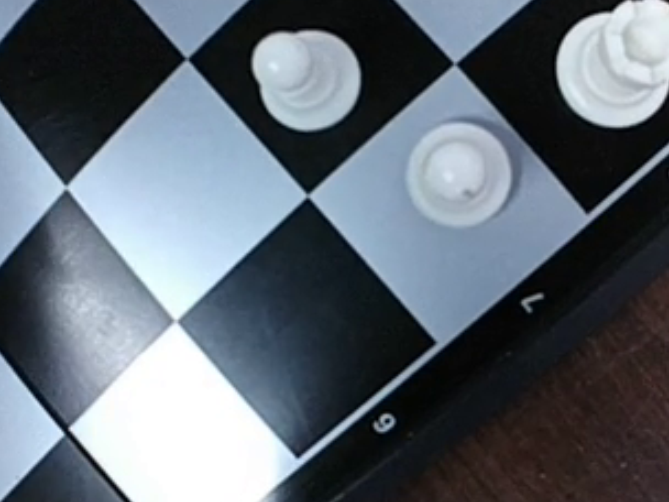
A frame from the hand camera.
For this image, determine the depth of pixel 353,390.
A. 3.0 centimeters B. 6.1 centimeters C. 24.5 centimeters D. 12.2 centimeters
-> D. 12.2 centimeters
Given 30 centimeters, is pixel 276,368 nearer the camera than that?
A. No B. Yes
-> B. Yes
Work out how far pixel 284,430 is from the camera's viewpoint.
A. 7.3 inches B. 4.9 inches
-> B. 4.9 inches
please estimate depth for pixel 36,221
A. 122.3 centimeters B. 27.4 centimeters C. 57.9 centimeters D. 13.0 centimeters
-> D. 13.0 centimeters
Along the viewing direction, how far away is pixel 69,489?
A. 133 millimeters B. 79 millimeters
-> A. 133 millimeters
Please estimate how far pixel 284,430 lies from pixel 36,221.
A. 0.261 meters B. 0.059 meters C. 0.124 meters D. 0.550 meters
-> B. 0.059 meters
